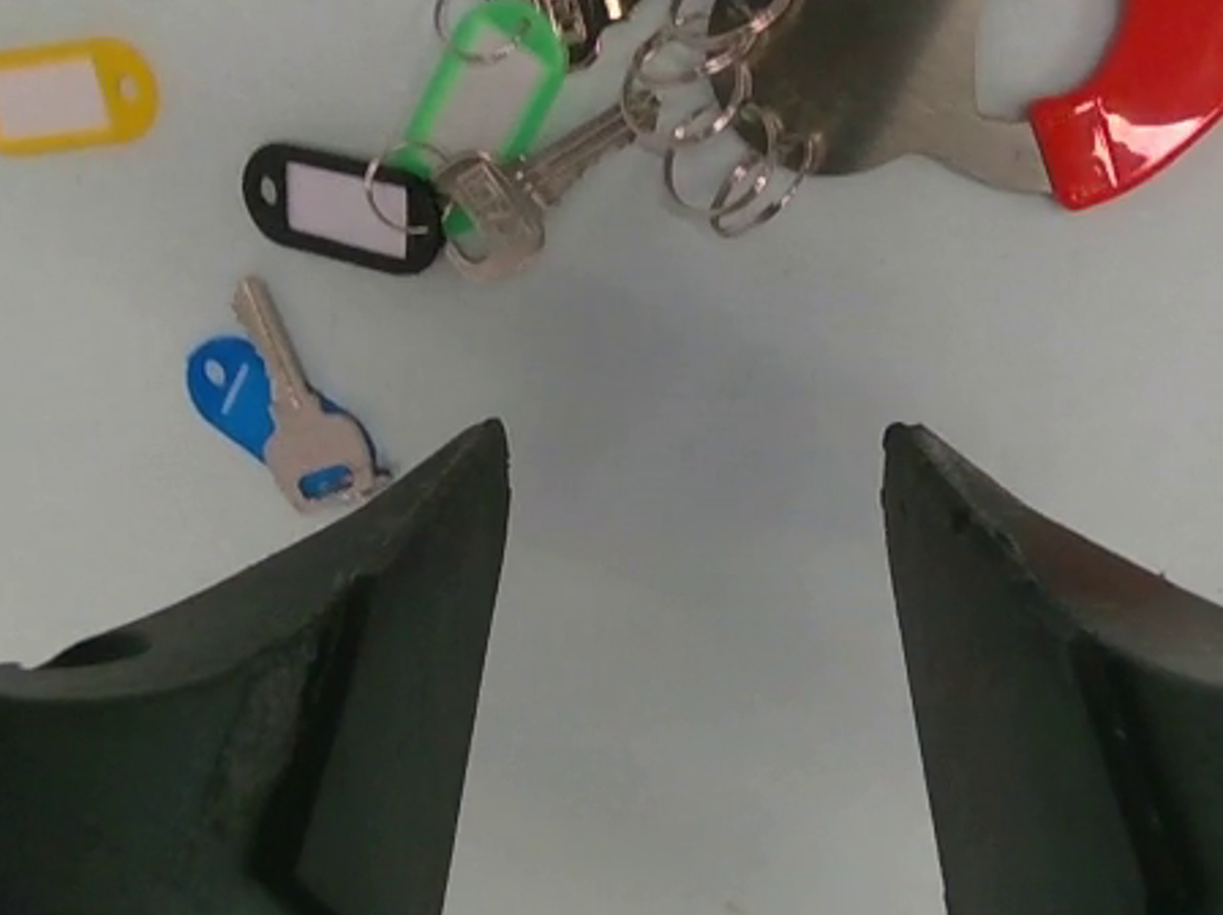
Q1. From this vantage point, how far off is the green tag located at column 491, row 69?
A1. 20.0 centimetres.

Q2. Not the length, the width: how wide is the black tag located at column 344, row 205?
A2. 2.1 centimetres.

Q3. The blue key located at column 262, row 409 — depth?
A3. 23.0 centimetres.

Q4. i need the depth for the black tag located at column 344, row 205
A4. 21.0 centimetres.

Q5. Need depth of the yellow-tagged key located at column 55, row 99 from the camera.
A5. 22.5 centimetres.

